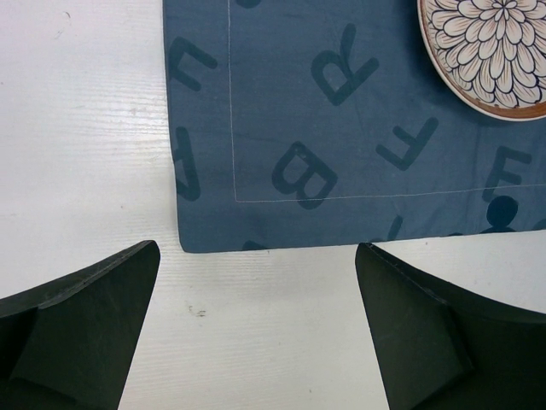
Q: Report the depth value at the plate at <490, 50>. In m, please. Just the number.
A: 0.303
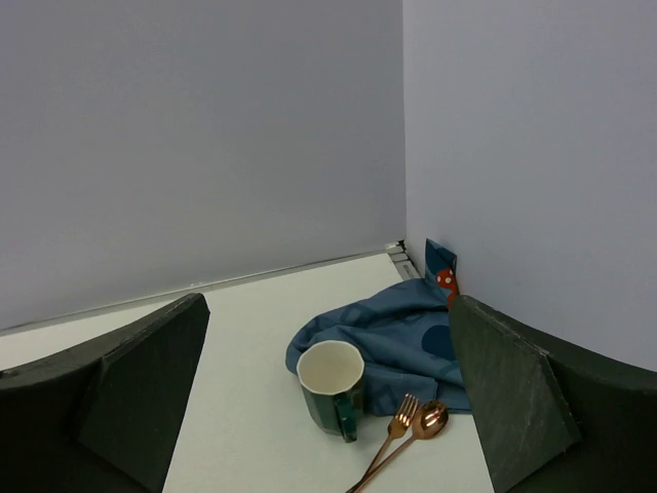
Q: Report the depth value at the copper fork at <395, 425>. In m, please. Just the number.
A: 0.533
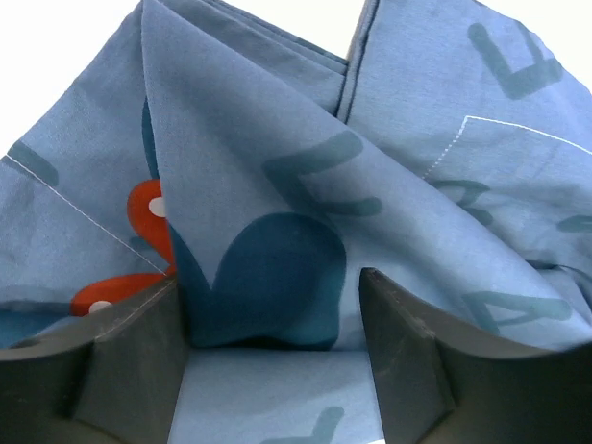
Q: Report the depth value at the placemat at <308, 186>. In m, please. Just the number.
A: 0.126
